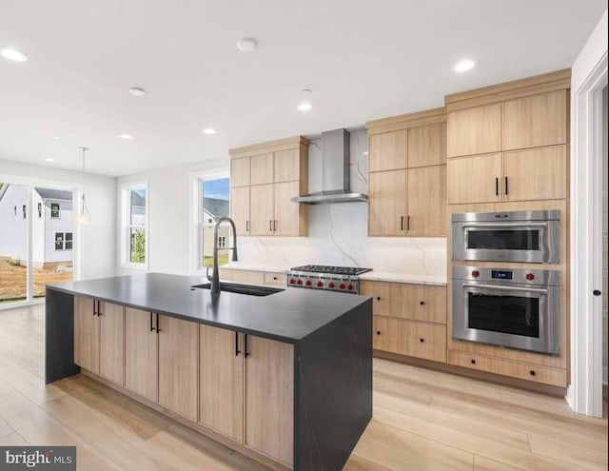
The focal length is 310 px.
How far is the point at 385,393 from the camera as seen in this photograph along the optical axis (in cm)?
267

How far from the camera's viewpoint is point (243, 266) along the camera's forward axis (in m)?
4.50

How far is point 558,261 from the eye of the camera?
2.55 meters

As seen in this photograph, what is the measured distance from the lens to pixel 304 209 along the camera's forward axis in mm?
4367

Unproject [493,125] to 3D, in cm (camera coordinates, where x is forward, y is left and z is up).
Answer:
(280, -170, 100)

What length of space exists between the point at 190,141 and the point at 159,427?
3.60 meters

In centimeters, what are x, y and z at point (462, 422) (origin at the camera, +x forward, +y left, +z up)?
(224, -115, -136)

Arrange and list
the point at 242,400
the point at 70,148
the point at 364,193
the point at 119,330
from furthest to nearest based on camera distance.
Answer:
1. the point at 70,148
2. the point at 364,193
3. the point at 119,330
4. the point at 242,400

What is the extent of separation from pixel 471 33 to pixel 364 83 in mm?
891

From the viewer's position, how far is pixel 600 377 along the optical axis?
2.26 m

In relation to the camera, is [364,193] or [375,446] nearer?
[375,446]

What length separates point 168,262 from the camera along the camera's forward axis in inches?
240

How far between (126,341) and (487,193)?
3304mm

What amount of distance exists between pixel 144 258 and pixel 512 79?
6886mm

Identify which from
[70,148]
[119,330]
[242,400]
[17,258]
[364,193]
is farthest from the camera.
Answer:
[17,258]

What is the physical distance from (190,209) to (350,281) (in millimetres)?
3663

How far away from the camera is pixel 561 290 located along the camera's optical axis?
2.54 m

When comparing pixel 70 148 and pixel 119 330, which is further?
pixel 70 148

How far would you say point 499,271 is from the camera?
2773mm

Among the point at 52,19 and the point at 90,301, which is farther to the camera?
the point at 90,301

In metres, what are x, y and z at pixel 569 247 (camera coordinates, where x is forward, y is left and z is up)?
(2.52, -2.15, -0.10)

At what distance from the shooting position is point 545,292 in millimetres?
2582

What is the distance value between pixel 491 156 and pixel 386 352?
223cm
